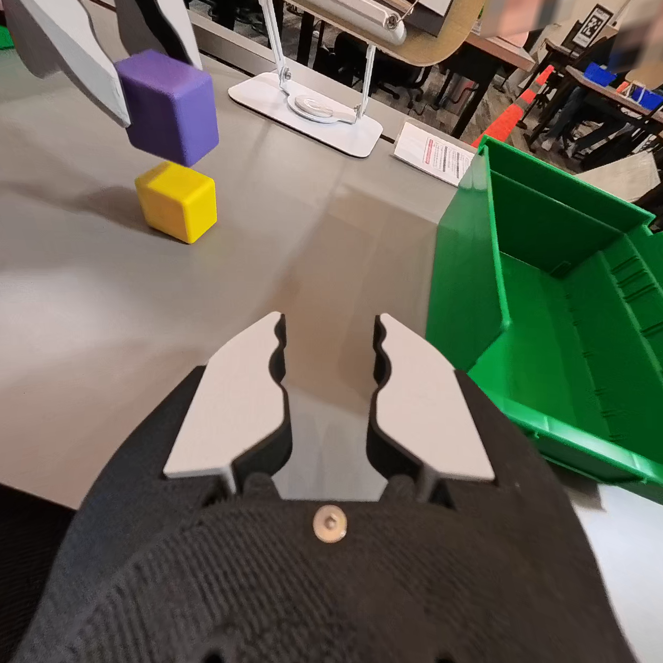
Is distance camera to the printed sheet near 434,154 smaller than 700 mm? True or false? -> True.
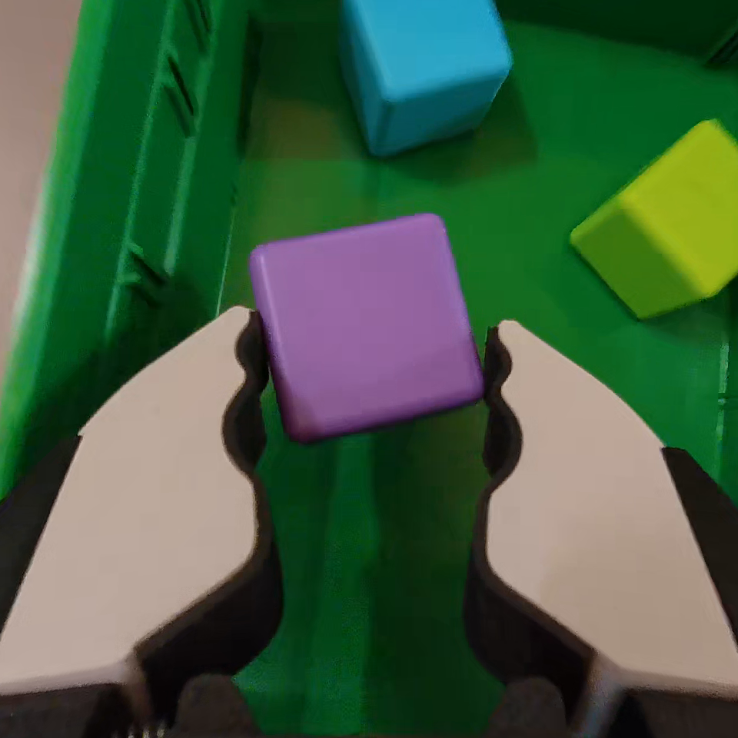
Is distance camera to the matte purple cube near 366,330 smaller than 300 mm? True or false? -> True.
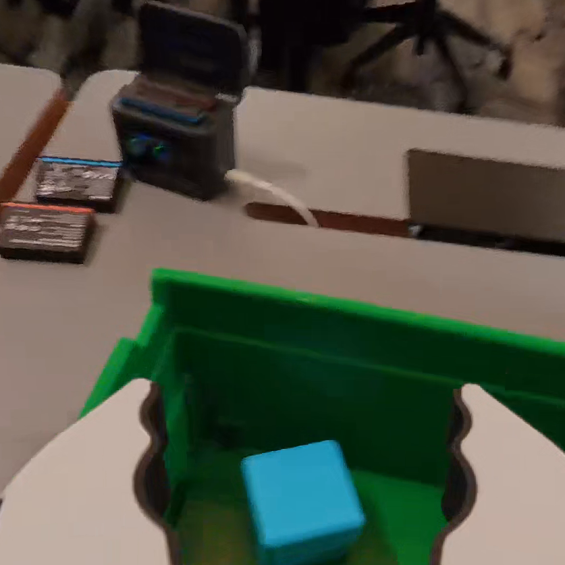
Is distance camera to the green bin near 438,335 smaller than 300 mm? True or false? -> True.
